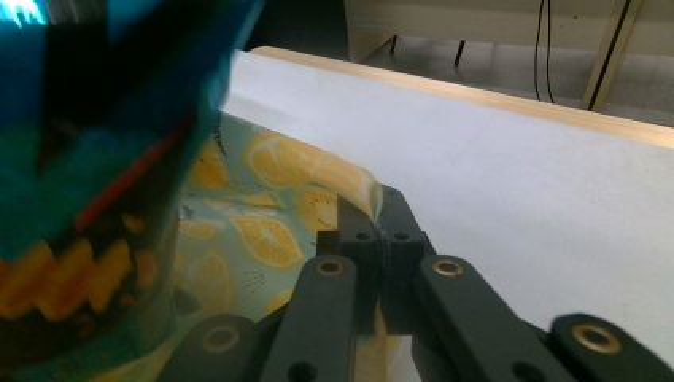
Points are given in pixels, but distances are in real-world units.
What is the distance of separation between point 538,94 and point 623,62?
293mm

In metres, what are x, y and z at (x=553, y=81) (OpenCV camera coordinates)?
(0.878, -0.441, 1.376)

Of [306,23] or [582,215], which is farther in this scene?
[306,23]

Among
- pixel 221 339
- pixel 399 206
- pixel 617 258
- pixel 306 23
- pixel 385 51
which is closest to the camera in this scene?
pixel 221 339

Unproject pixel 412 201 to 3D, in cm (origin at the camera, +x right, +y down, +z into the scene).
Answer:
(6.4, 0.8, 29.0)

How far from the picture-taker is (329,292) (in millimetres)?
62

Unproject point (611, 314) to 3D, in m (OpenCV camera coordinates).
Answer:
(0.159, 0.071, 0.197)

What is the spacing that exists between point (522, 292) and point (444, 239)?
0.200 ft

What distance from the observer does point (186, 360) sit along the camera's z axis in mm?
50

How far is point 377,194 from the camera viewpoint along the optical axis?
0.113 meters

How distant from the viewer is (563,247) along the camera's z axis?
232mm

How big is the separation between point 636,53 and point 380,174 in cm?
128.9

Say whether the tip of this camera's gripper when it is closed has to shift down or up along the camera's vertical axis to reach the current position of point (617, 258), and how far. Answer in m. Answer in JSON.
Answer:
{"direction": "down", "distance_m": 0.035}

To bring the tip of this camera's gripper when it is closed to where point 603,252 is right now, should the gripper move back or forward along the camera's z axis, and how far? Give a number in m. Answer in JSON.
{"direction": "forward", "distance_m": 0.112}

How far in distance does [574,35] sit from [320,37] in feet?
2.859

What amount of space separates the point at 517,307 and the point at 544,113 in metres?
0.237

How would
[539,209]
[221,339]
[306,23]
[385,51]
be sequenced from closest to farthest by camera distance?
[221,339]
[539,209]
[306,23]
[385,51]

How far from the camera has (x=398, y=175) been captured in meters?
0.315

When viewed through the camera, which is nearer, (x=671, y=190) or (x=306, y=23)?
(x=671, y=190)

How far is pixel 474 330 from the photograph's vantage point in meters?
0.054

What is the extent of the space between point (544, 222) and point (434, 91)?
23.6 centimetres

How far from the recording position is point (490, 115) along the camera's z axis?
349 mm

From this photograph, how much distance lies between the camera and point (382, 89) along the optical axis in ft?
1.395

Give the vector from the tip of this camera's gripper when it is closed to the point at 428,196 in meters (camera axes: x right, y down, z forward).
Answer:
(0.069, -0.004, 0.177)

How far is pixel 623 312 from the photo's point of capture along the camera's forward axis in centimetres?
19.6

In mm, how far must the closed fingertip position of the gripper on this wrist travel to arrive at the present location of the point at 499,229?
180
